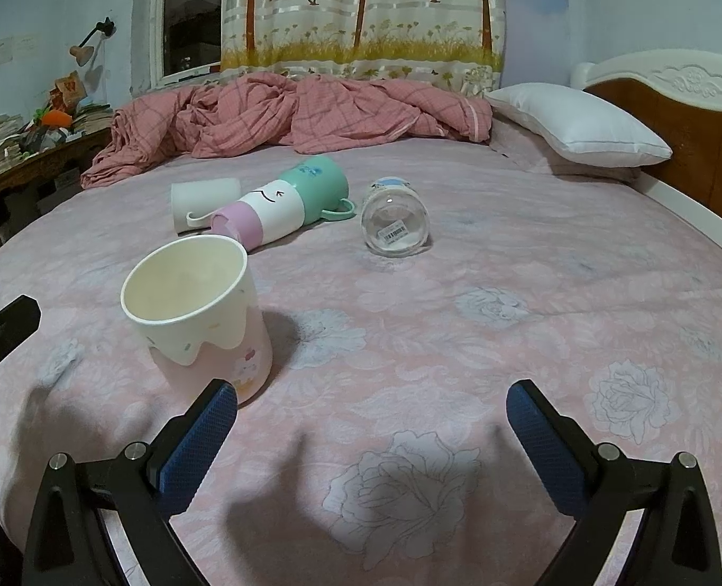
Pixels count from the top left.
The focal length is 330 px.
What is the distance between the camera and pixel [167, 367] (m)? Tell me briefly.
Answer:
Maybe 0.161 metres.
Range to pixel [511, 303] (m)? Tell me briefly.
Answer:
Looks like 0.282 metres.
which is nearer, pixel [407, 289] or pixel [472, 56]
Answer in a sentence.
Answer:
That's pixel [407, 289].
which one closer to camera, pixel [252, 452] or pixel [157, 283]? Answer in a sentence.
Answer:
Pixel [252, 452] is the nearer one.
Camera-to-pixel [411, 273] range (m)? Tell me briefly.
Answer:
Somewhere near 0.338 metres.
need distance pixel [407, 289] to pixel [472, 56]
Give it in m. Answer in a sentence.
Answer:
My estimate is 1.223 metres.
